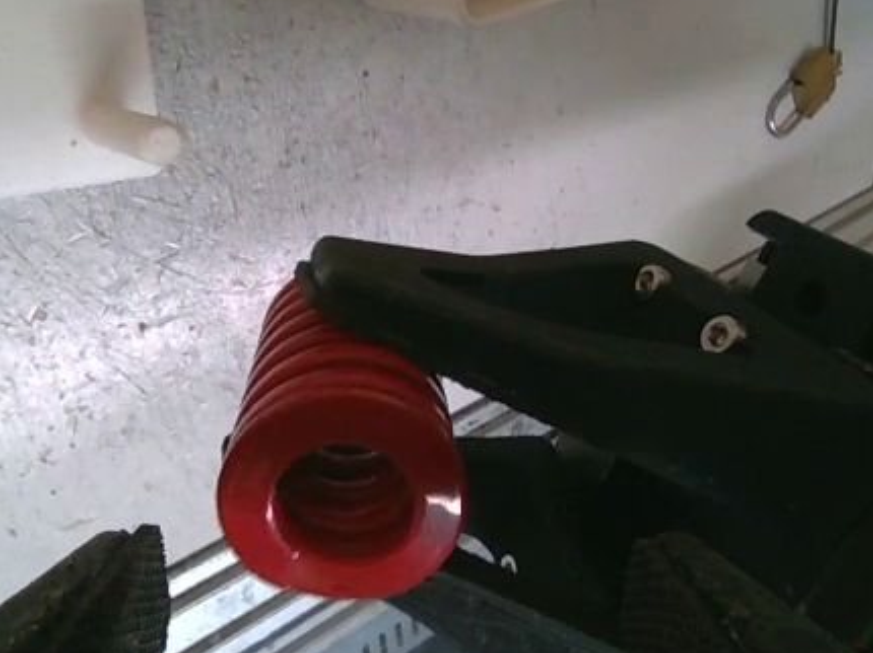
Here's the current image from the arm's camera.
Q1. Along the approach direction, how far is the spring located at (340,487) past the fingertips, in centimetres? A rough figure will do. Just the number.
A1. 1

